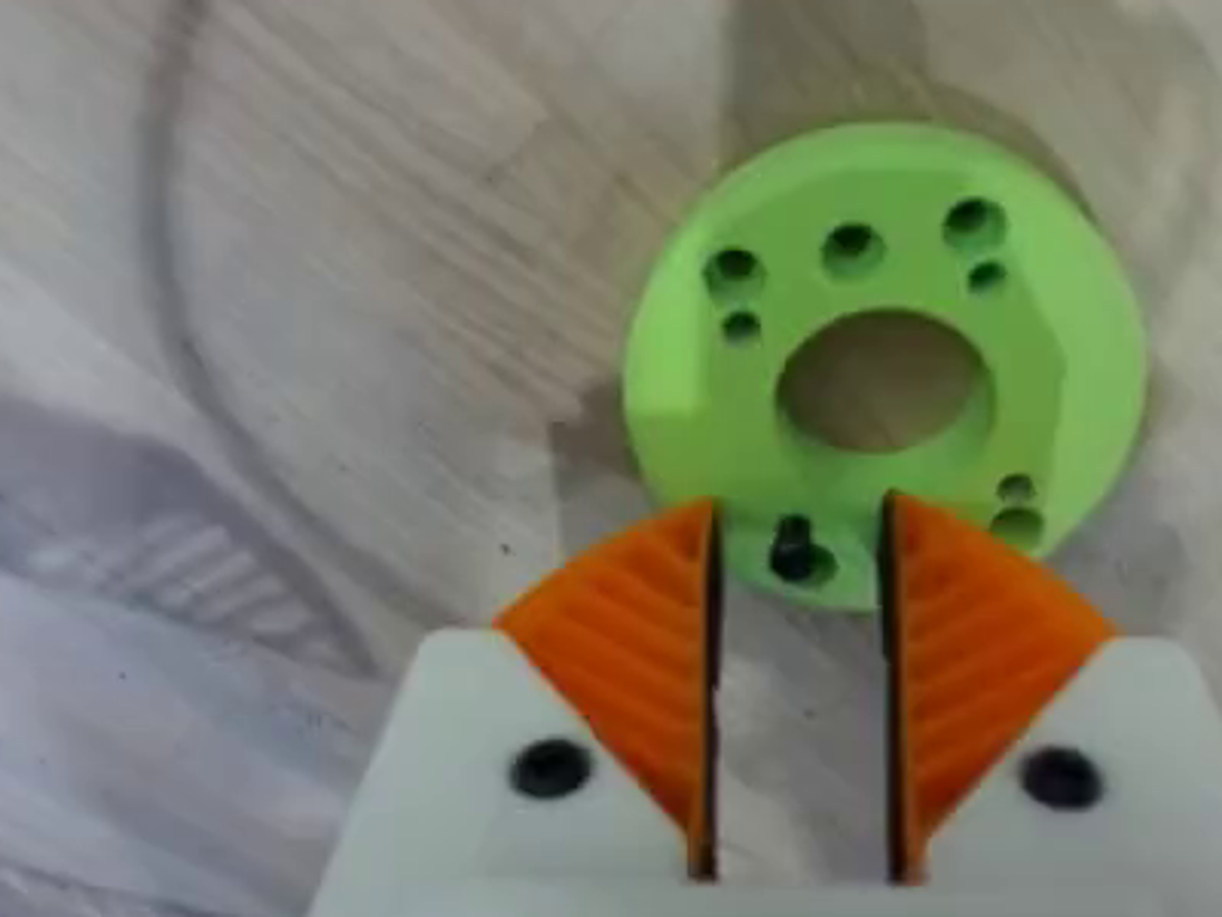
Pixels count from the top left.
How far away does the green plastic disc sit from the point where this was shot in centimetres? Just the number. 17.3
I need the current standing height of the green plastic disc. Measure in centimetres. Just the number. 2.4
